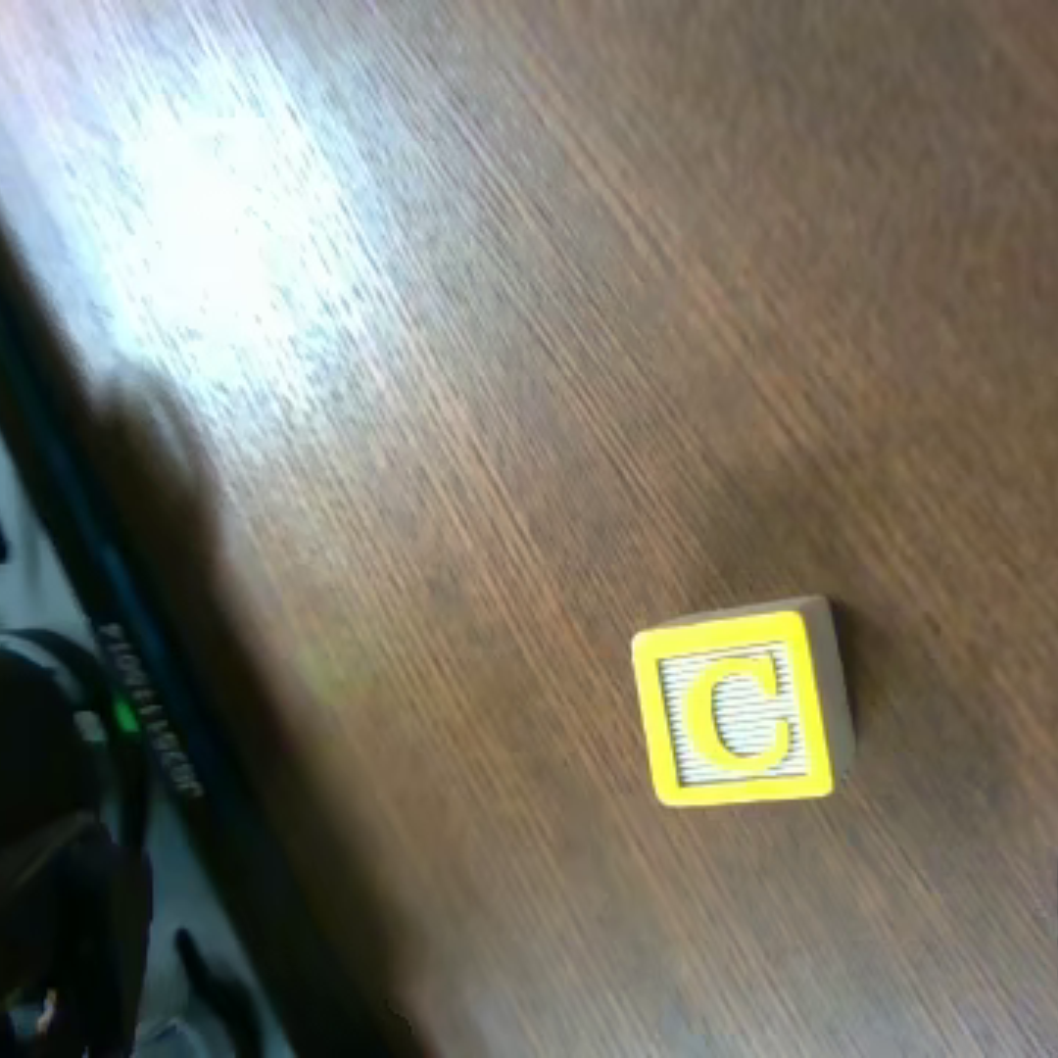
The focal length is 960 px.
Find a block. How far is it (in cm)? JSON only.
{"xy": [736, 665], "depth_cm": 15.7}
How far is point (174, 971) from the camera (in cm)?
21.1
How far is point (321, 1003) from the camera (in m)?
0.212
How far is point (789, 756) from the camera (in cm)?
15.3
